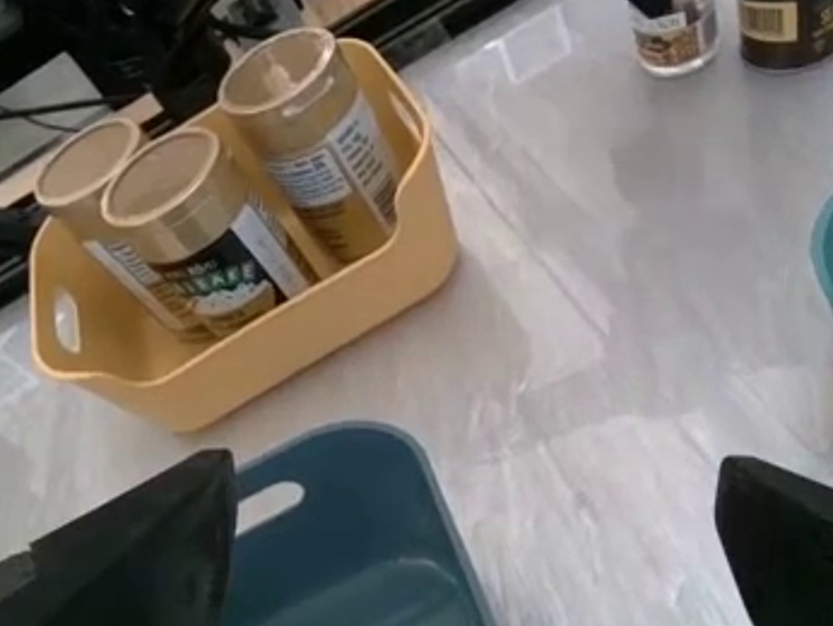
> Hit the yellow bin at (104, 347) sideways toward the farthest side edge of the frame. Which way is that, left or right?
Right.
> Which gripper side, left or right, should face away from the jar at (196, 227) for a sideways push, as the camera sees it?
Right.
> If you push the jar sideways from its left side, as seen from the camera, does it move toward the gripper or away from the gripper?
Toward the gripper.
